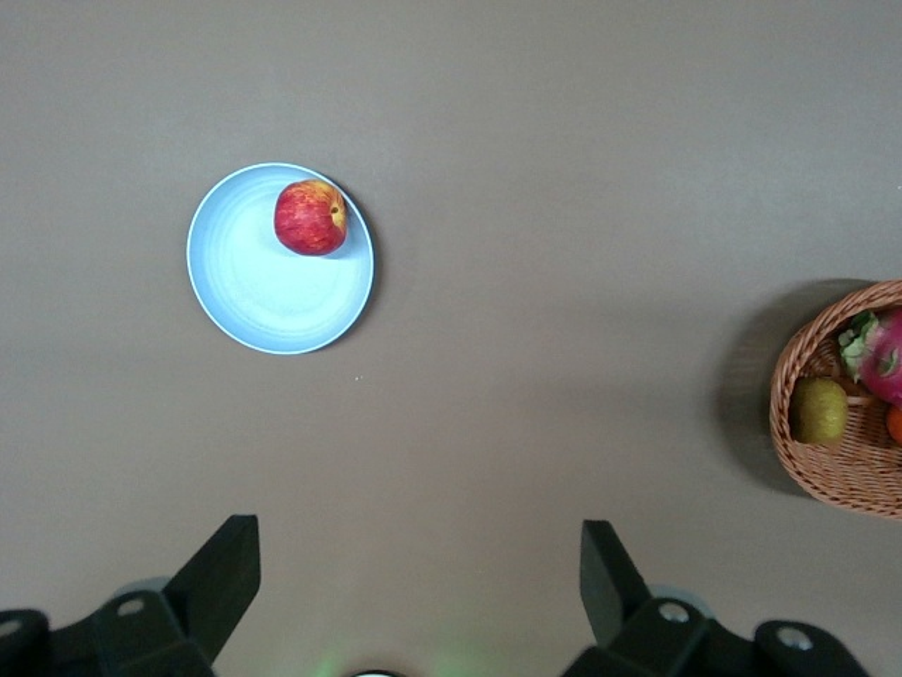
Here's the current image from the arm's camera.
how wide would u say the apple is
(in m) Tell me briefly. Maybe 0.069 m.
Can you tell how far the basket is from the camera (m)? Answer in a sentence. The depth is 0.583 m.
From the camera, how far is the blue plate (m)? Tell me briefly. Roughly 0.597 m from the viewpoint.
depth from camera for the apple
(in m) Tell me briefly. 0.511 m or so.
